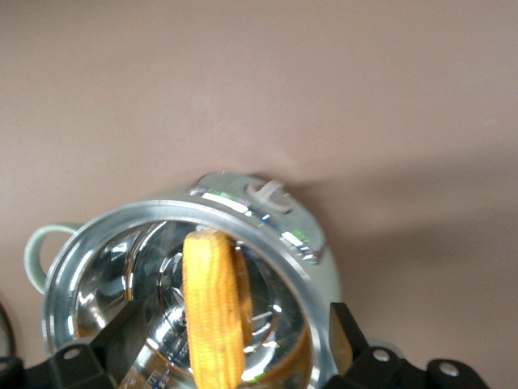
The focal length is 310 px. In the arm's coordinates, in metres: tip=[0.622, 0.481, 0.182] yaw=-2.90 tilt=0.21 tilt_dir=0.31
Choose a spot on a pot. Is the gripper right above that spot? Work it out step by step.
Pot: pixel (267, 223)
Going straight down, the gripper lands at: (285, 228)
Gap right in the picture: about 0.003 m
Gap up in the picture: about 0.031 m
Picture right, in the arm's axes = (cos(yaw), sin(yaw)) = (cos(-2.90), sin(-2.90)) = (-0.971, -0.239)
Picture up, in the arm's axes = (-sin(yaw), cos(yaw)) = (0.239, -0.971)
Move = gap right * picture right + gap up * picture up = 0.003 * (-0.971, -0.239) + 0.031 * (0.239, -0.971) = (0.004, -0.031) m
New position = tip + move = (0.622, 0.481) + (0.004, -0.031) = (0.626, 0.450) m
Length of the move = sqrt(0.004^2 + (-0.031)^2) = 0.031 m
Lined up (within 0.02 m)? 0.031 >= 0.02, so no
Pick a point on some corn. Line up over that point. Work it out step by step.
Corn: pixel (214, 309)
Going straight down, the gripper lands at: (285, 228)
Gap right in the picture: about -0.050 m
Gap up in the picture: about -0.053 m
Picture right, in the arm's axes = (cos(yaw), sin(yaw)) = (cos(-2.90), sin(-2.90)) = (-0.971, -0.239)
Picture up, in the arm's axes = (-sin(yaw), cos(yaw)) = (0.239, -0.971)
Move = gap right * picture right + gap up * picture up = -0.050 * (-0.971, -0.239) + (-0.053) * (0.239, -0.971) = (0.036, 0.063) m
New position = tip + move = (0.622, 0.481) + (0.036, 0.063) = (0.658, 0.544) m
Length of the move = sqrt(0.036^2 + 0.063^2) = 0.073 m
Lined up before moving (within 0.02 m)? 0.073 >= 0.02, so no
